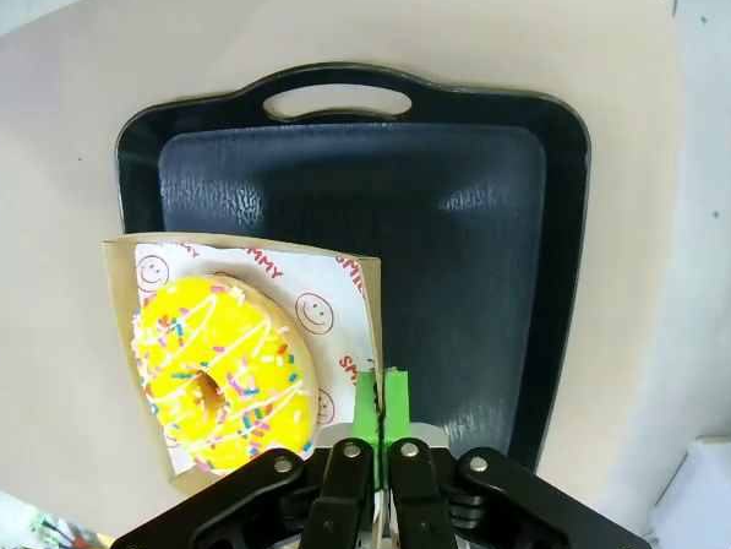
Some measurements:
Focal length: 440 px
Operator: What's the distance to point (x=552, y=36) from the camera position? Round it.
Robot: 23 cm
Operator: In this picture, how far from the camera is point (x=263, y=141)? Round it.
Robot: 26 cm
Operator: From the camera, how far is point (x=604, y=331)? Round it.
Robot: 29 cm
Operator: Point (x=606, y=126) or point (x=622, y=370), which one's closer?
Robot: point (x=606, y=126)
